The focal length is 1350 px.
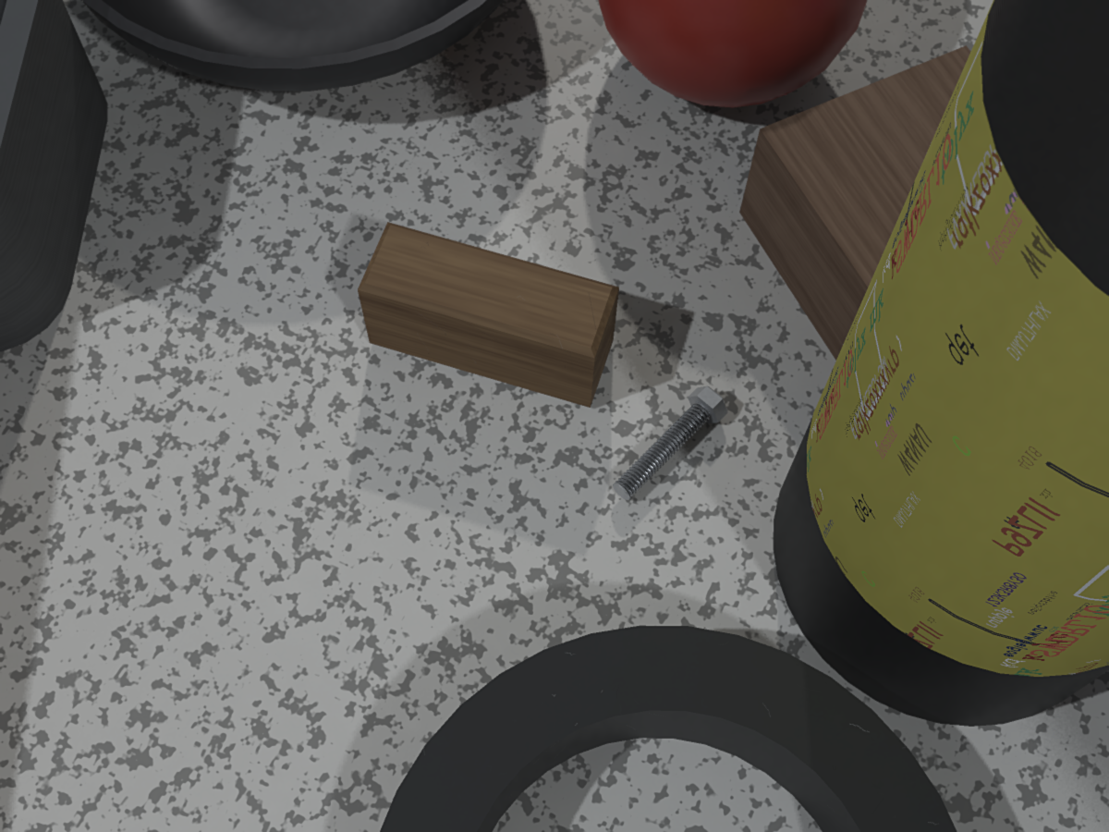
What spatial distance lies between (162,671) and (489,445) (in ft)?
0.274

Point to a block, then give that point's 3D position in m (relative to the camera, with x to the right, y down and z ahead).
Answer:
[489, 313], at (-0.014, -0.021, 0.284)

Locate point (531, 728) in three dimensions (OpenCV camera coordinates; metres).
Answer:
(-0.004, 0.058, 0.250)

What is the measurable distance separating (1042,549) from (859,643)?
7.4 cm

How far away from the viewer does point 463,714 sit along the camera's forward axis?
9.86 inches

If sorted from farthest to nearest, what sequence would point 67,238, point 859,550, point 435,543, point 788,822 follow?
point 67,238 → point 435,543 → point 788,822 → point 859,550

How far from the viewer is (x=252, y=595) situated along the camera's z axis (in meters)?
0.285

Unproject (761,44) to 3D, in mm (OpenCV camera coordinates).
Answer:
(46, -82, 300)

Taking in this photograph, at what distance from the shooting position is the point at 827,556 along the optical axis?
251 mm

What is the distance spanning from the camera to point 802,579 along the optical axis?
10.61 inches

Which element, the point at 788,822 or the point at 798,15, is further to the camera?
the point at 798,15

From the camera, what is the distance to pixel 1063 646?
0.222 metres

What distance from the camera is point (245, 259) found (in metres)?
0.320

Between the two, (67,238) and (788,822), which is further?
(67,238)

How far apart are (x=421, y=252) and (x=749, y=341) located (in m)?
0.079

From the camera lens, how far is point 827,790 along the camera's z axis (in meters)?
0.248

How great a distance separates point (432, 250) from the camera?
291 millimetres

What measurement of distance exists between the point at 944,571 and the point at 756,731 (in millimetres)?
55
